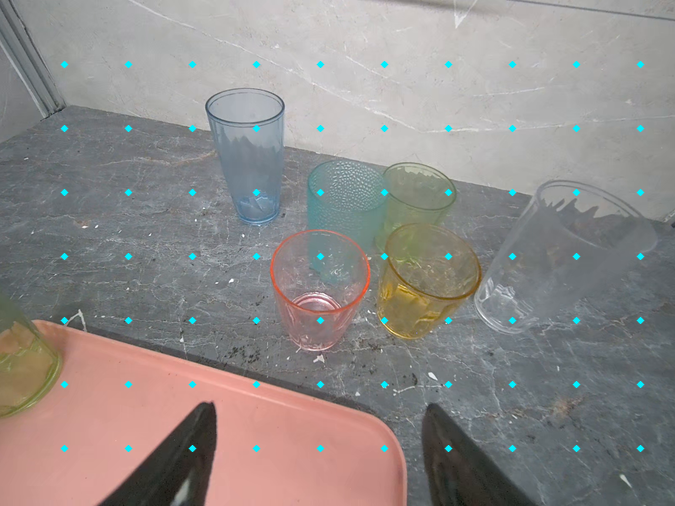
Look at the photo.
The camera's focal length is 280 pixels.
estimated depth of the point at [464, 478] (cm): 6.8
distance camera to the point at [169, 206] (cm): 38.9
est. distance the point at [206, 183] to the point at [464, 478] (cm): 45.6
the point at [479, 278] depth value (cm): 24.8
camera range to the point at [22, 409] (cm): 21.5
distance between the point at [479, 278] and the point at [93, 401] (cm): 34.3
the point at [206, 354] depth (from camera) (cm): 26.8
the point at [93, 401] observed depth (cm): 22.8
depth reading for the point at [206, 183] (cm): 42.9
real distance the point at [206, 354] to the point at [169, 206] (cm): 22.6
